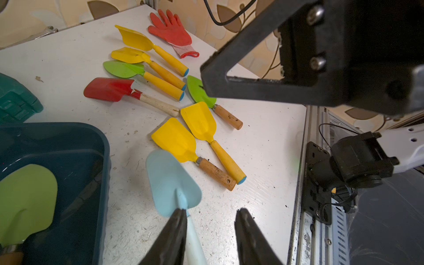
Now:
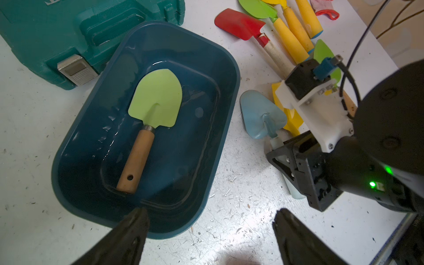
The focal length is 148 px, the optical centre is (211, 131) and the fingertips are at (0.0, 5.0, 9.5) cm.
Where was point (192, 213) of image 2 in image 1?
out of view
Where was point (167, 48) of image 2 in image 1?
[19, 144]
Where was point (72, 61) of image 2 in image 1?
out of view
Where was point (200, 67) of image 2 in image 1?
[73, 145]
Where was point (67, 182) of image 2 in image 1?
out of view
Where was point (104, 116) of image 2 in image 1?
out of view
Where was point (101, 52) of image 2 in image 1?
out of view
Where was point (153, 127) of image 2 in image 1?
[19, 243]
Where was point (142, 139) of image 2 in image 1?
out of view
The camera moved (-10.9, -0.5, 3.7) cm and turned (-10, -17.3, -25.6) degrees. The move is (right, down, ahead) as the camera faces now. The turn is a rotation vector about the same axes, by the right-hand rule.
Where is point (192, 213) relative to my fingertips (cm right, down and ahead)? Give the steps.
Match in image 1: out of view, so can't triangulate
Depth by eye ≈ 17.0 cm
Right of the camera ≈ -2.2 cm
Down from the camera ≈ 8.8 cm
Offset = (right, down, depth) - fingertips = (-2.2, 8.8, 17.0) - (0.0, 5.0, 9.5) = (-2.2, 3.8, 7.5) cm
Between the fingers? no
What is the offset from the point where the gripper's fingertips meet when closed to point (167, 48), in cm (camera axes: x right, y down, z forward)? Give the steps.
Match in image 1: (19, 144)
Lens distortion: small
Without the rotation = (19, 144) rotated by (10, 17.3, 25.6) degrees = (116, 61)
Parallax in x = 116 - 167 = -51 px
Pixels from centre = 116 - 211 = -95 px
Depth = (focal length × move right - pixels from centre × move ahead) / parallax = (148 × (-10.9) - (-95) × 3.7) / (-51) = (-1613.2 - (-351.5)) / (-51) = -1261.7 / (-51) = 24.7 cm
Right of the camera ≈ -7.4 cm
Down from the camera ≈ -13.1 cm
Offset = (right, down, depth) - fingertips = (-7.4, -13.1, 24.7) - (0.0, 5.0, 9.5) = (-7.4, -18.1, 15.2) cm
Between the fingers? no
